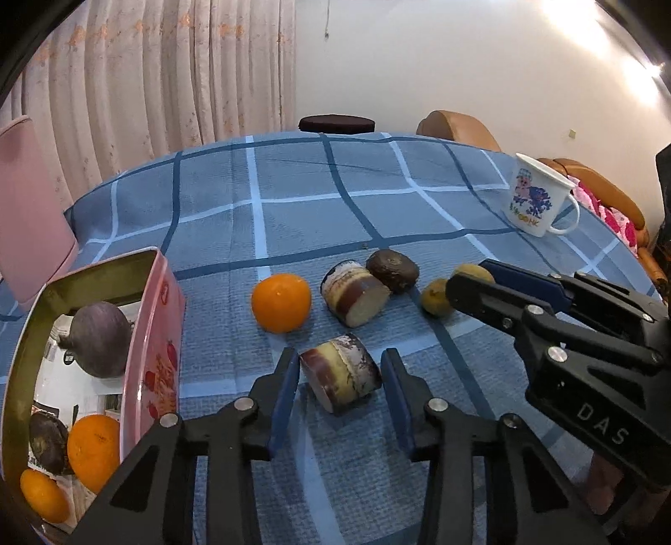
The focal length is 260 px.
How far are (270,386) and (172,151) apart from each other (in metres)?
1.41

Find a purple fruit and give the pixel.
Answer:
(99, 339)

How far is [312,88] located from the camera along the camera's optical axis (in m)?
1.88

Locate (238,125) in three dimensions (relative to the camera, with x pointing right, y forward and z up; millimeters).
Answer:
(-662, 1372, 1083)

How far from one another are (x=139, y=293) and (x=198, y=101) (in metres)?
1.39

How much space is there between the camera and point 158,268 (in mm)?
133

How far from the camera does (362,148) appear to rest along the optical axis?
0.33 metres

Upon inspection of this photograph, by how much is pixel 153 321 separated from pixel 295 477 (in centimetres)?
10.9

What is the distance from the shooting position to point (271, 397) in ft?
0.27

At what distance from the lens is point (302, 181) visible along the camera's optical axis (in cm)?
29.9

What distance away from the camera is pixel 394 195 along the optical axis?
0.30 metres

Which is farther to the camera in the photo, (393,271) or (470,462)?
(393,271)

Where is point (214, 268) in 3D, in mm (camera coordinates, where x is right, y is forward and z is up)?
(-104, 199, 18)

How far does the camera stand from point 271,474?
0.321 feet

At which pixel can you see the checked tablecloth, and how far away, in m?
[294, 201], 0.278 m

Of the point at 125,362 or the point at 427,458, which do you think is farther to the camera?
the point at 125,362

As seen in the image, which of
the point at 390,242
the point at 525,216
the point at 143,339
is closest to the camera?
the point at 143,339

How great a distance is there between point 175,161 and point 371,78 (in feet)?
7.78

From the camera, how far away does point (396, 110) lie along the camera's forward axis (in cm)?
196.6
